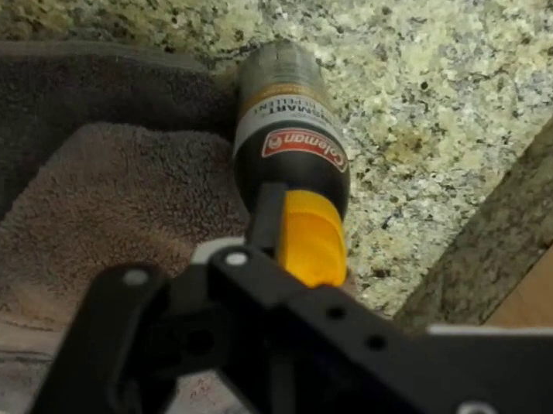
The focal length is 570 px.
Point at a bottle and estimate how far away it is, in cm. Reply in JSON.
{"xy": [288, 134], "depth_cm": 24.0}
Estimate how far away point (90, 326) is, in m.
0.094
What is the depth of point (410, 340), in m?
0.086
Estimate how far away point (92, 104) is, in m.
0.330
